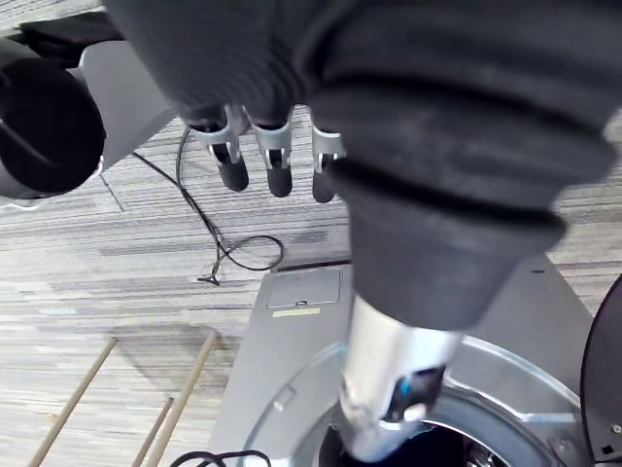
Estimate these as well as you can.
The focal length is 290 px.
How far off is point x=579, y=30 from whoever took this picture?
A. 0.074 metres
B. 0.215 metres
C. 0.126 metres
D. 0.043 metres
D
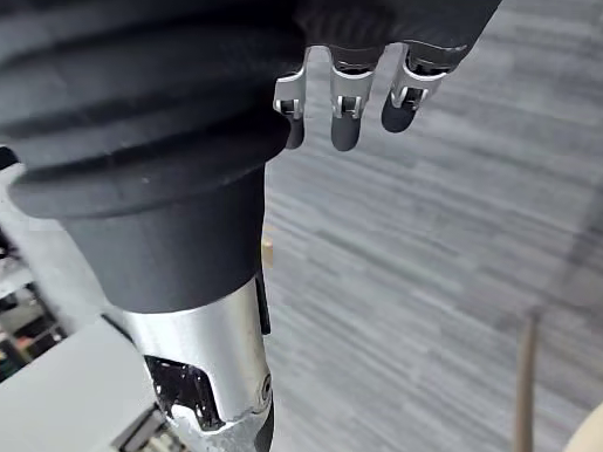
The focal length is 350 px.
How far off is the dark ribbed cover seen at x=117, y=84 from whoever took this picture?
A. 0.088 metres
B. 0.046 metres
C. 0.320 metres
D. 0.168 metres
B
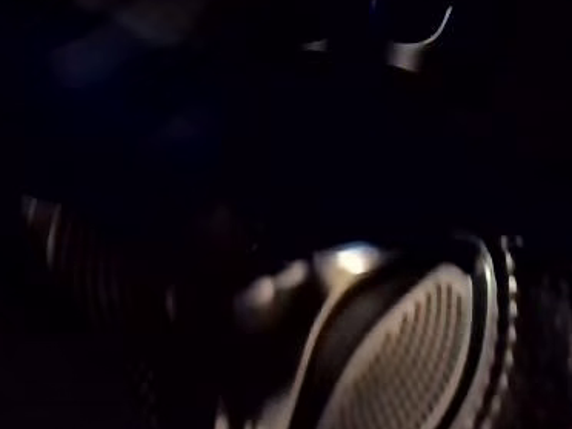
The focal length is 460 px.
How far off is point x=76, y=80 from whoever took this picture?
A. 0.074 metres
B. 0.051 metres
A
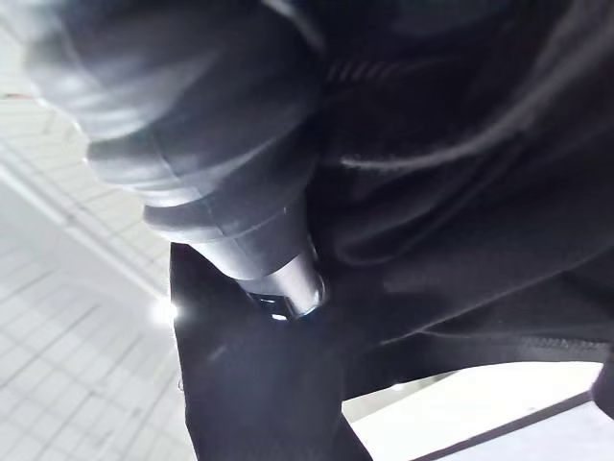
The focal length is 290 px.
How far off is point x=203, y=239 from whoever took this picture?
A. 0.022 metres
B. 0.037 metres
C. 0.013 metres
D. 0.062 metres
D
